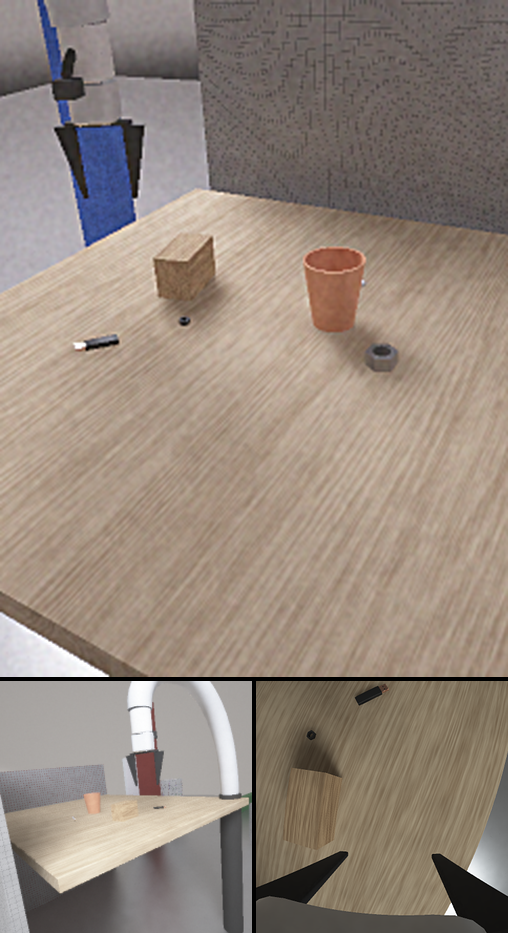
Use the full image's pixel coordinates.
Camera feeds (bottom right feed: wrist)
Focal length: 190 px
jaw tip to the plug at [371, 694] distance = 231 mm
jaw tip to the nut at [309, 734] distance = 226 mm
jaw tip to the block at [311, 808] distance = 115 mm
